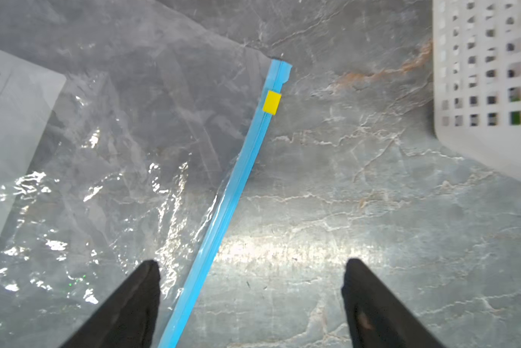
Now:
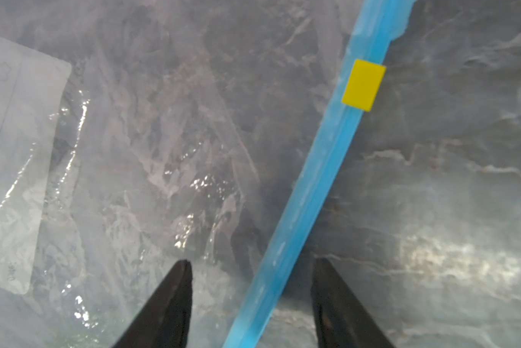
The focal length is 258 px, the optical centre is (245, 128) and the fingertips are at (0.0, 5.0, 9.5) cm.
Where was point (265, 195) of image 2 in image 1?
[219, 165]
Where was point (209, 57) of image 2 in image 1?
[186, 82]
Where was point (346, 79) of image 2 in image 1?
[264, 99]
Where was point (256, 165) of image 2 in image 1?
[214, 147]
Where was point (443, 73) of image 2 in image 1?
[303, 99]
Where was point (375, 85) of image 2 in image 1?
[277, 103]
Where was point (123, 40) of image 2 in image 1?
[119, 64]
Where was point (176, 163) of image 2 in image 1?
[157, 149]
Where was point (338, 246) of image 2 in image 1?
[259, 190]
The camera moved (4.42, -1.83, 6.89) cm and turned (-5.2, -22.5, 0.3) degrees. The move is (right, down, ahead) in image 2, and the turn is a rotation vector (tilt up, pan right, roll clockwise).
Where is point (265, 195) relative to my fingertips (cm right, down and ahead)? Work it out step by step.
In image 1: (219, 165)
Lens distortion: small
Without the rotation = (219, 165) rotated by (5.2, 22.5, -0.3) degrees = (323, 142)
Parallax in x = 323 - 265 = 58 px
Pixels from centre = 323 - 245 = 78 px
Depth = (focal length × move right - pixels from centre × move ahead) / parallax = (258 × 4.42 - 78 × 6.89) / 58 = (1140.36 - 537.42) / 58 = 602.94 / 58 = 10.4 cm
Right of the camera ≈ 0.8 cm
Down from the camera ≈ 2.5 cm
From the fingertips = (right, down, depth) - fingertips = (0.8, 2.5, 10.4) - (0.0, 5.0, 9.5) = (0.8, -2.5, 0.9) cm
Between the fingers? no
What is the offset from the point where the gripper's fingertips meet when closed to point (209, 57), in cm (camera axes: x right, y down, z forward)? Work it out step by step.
In image 1: (186, 82)
Lens distortion: small
Without the rotation = (186, 82) rotated by (5.2, 22.5, -0.3) degrees = (288, 58)
Parallax in x = 288 - 209 = 79 px
Pixels from centre = 288 - 245 = 43 px
Depth = (focal length × move right - pixels from centre × move ahead) / parallax = (258 × 4.42 - 43 × 6.89) / 79 = (1140.36 - 296.27) / 79 = 844.09 / 79 = 10.7 cm
Right of the camera = (x - centre x) × depth / focal length = (209 - 245) × 10.7 / 258 = -1.5 cm
Down from the camera = (y - centre y) × depth / focal length = (57 - 128) × 10.7 / 258 = -2.9 cm
From the fingertips = (right, down, depth) - fingertips = (-1.5, -2.9, 10.7) - (0.0, 5.0, 9.5) = (-1.5, -7.9, 1.2) cm
Between the fingers? no
